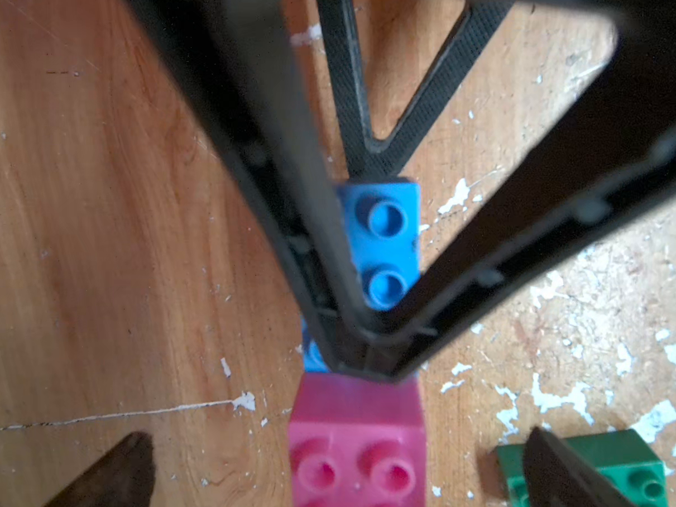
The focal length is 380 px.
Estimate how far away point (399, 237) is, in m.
0.099
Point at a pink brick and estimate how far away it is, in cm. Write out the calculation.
Location: (358, 439)
Opposite edges: (291, 463), (424, 468)
Apparent size = √((424 − 291)² + (468 − 463)²) = 133 px
Real size ≈ 3.0 cm
Depth = focal length × real size ÷ apparent size = 380 × 3.0 ÷ 133 = 8.6 cm
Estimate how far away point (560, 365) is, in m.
0.175
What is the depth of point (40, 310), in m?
0.204
